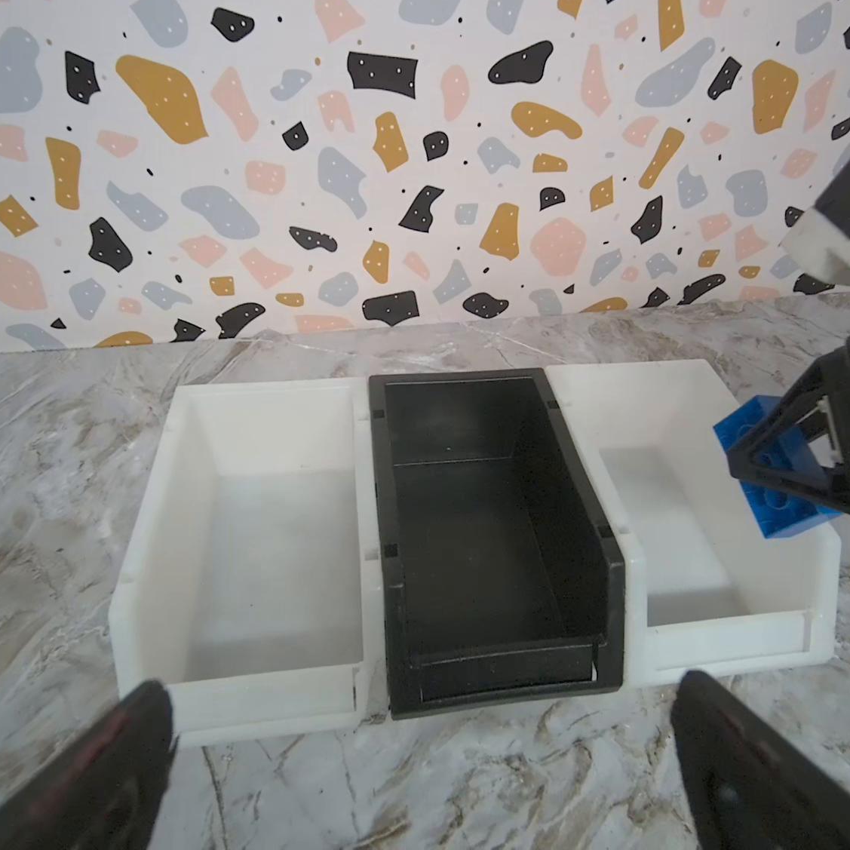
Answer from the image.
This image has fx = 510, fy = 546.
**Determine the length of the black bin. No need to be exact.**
0.18 m

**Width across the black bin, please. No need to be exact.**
0.12 m

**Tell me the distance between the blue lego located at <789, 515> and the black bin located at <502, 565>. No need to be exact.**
0.16 m

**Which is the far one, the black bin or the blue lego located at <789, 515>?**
the black bin

